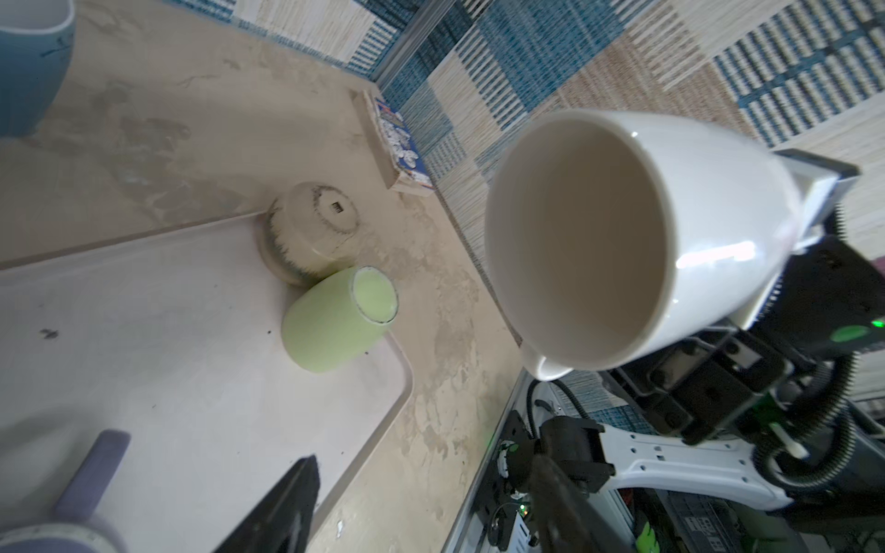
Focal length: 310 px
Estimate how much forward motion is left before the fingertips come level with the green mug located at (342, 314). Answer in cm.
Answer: 16.6 cm in the pointing direction.
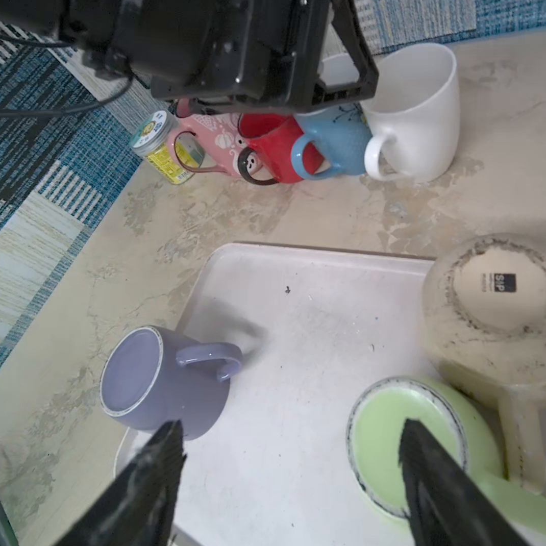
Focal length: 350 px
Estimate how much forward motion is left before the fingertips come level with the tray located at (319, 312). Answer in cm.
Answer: 21.6 cm in the pointing direction.
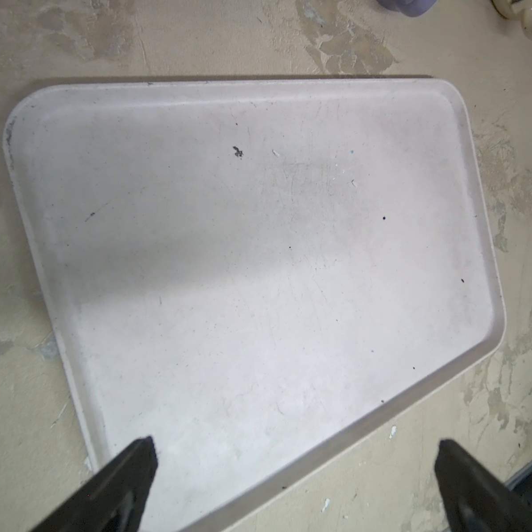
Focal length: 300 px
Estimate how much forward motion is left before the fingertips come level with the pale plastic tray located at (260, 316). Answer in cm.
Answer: 11.6 cm in the pointing direction.
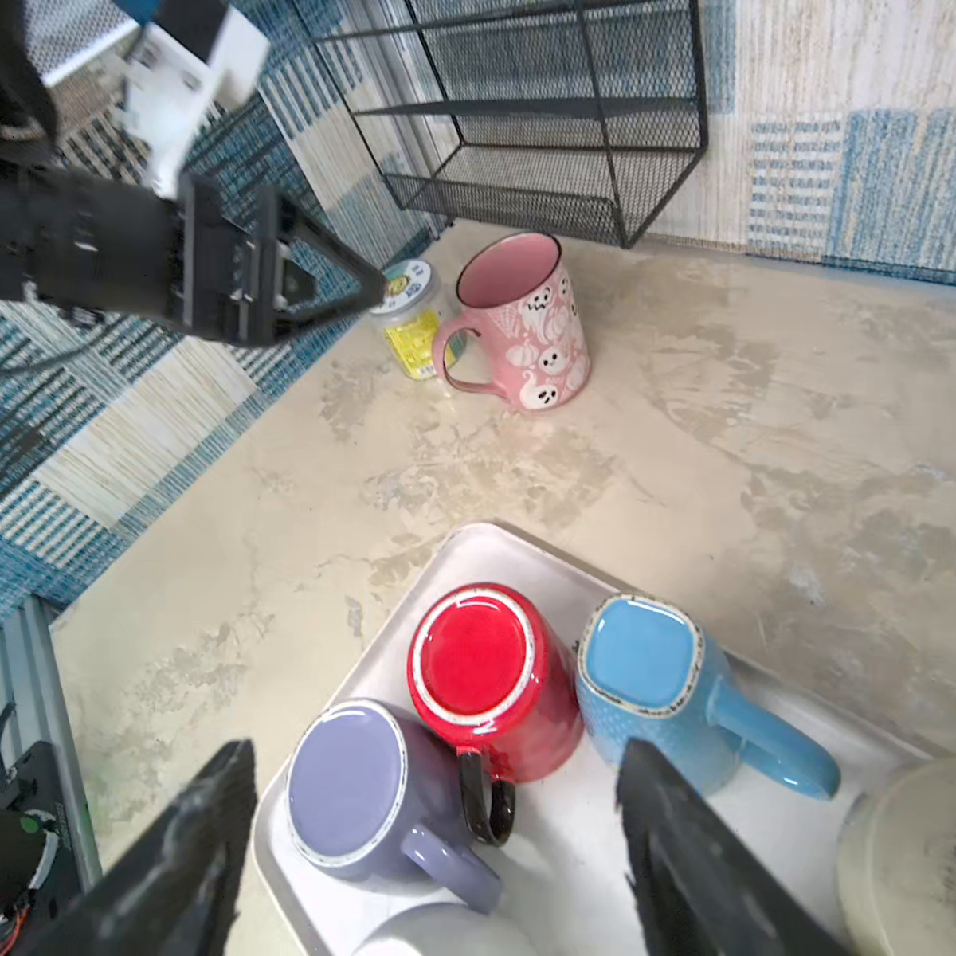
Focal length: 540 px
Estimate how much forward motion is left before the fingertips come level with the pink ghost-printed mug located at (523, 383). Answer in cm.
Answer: 37.7 cm in the pointing direction.
